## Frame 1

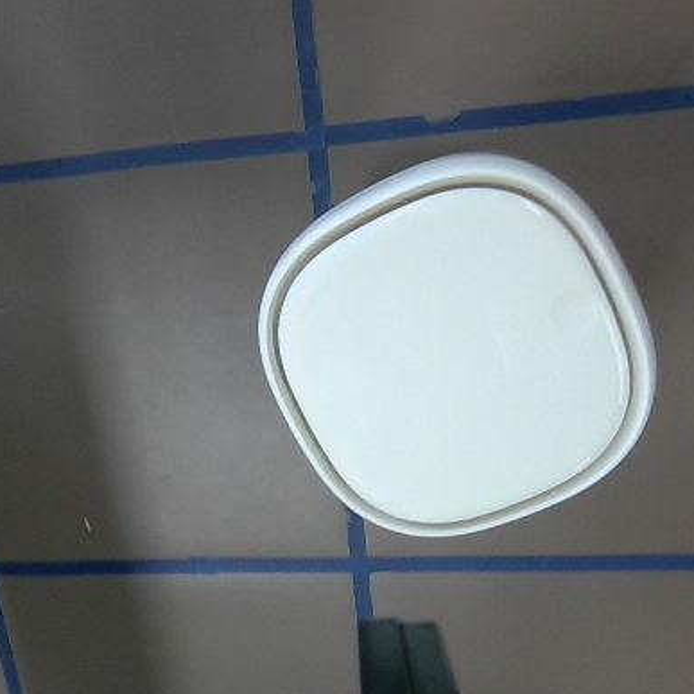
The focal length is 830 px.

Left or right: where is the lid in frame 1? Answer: right
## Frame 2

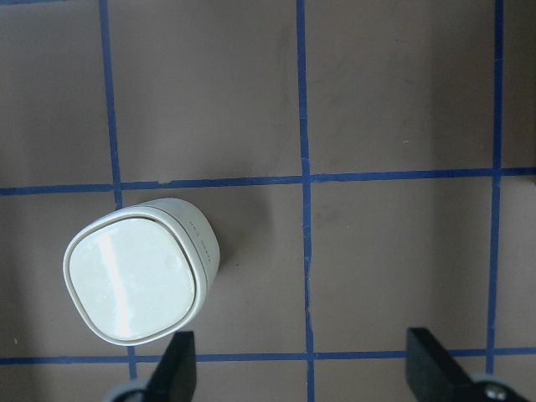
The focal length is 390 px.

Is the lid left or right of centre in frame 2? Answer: left
